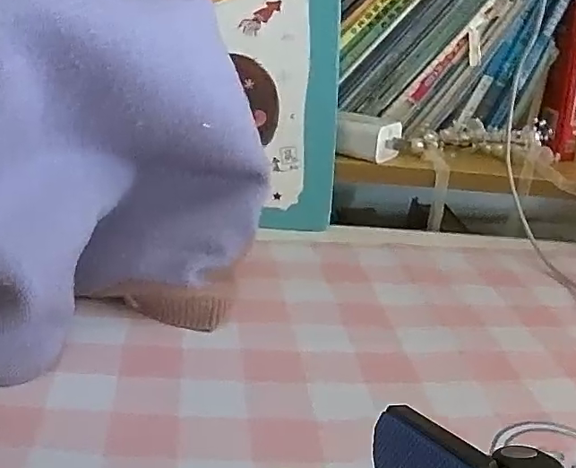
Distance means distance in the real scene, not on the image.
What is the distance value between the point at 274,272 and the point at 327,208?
0.285ft

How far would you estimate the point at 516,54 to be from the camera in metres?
0.528

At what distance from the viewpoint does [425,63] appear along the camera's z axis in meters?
0.522

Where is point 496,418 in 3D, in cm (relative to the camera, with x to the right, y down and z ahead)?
(8.8, 7.4, 26.0)

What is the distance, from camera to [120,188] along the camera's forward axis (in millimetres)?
286

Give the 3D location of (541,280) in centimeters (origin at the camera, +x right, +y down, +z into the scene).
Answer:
(16.2, 2.8, 40.4)

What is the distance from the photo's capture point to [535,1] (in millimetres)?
516

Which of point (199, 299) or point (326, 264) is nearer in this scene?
point (199, 299)

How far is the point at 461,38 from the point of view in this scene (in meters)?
0.519

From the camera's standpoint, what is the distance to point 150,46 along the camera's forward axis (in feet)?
0.824

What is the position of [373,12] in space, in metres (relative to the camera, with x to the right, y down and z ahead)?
(0.072, -0.173, 0.506)

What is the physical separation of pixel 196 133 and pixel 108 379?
0.366 feet

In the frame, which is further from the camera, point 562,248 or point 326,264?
point 562,248

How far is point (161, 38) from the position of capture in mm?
257

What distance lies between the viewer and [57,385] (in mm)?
251

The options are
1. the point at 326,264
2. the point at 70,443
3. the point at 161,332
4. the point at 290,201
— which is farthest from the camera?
the point at 290,201

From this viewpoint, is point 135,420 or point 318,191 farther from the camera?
point 318,191

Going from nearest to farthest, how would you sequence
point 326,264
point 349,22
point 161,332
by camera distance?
point 161,332 < point 326,264 < point 349,22

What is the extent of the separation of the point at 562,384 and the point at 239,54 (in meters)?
0.291

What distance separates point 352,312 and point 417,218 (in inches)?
6.59

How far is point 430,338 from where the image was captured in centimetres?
32.2

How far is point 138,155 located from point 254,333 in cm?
9.8

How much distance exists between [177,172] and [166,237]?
0.103ft
